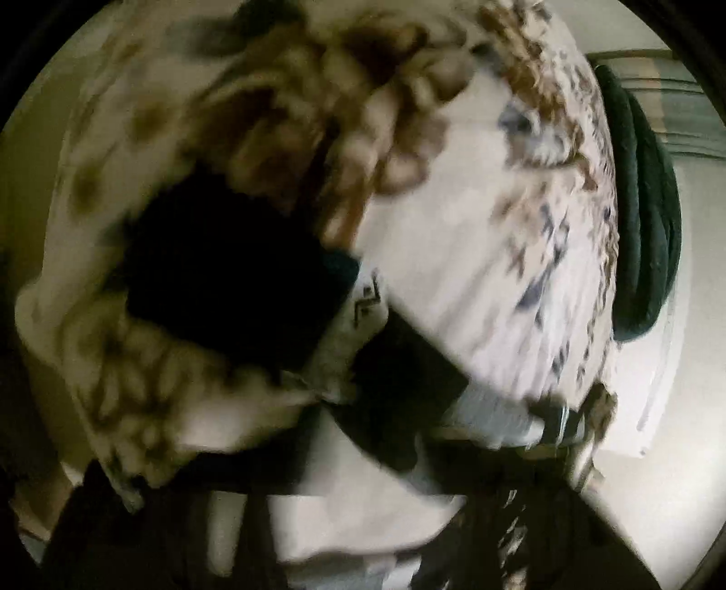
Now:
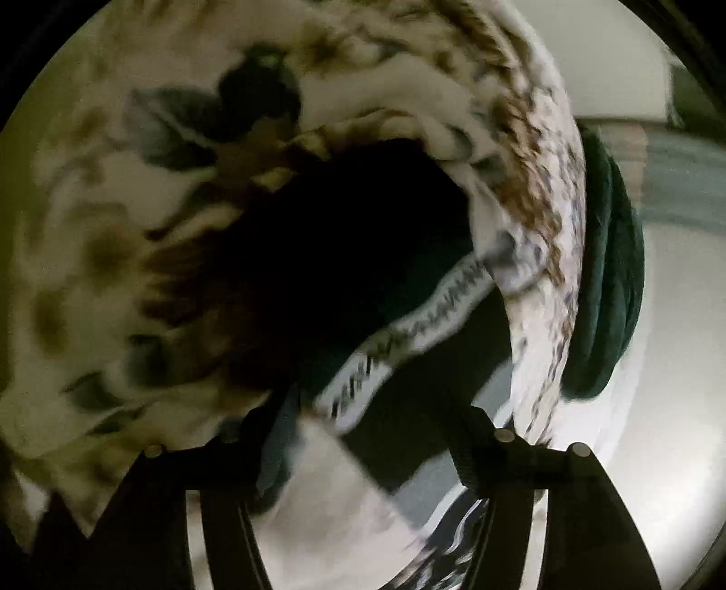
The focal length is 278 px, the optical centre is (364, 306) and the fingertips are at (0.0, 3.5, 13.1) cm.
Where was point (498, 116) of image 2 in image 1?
[487, 22]
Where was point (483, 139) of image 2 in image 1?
[473, 29]
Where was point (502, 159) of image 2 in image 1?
[496, 48]
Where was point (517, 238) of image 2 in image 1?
[534, 119]
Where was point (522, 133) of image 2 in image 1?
[516, 40]
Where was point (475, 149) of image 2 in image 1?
[467, 37]
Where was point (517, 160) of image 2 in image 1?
[517, 60]
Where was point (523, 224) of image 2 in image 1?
[538, 112]
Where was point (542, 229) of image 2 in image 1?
[563, 128]
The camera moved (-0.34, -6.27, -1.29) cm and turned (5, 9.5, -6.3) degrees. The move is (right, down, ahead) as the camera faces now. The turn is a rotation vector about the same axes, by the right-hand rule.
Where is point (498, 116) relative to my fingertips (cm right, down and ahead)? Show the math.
Match in image 1: (487, 22)
Lens distortion: too large to triangulate
Depth by eye ≈ 17.2 cm
Right of the camera ≈ 11.2 cm
Down from the camera ≈ -15.9 cm
Offset = (right, down, depth) − fingertips = (11.2, -15.9, 17.2) − (0.0, 3.5, 13.1) = (11.2, -19.4, 4.1) cm
Would the fingertips close on that exact spot? no
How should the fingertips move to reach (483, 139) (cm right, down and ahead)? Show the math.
Match in image 1: (473, 29)
Lens distortion: too large to triangulate
Depth by eye ≈ 14.7 cm
Right of the camera ≈ 7.8 cm
Down from the camera ≈ -11.1 cm
Offset = (right, down, depth) − fingertips = (7.8, -11.1, 14.7) − (0.0, 3.5, 13.1) = (7.8, -14.6, 1.6) cm
Would the fingertips close on that exact spot? no
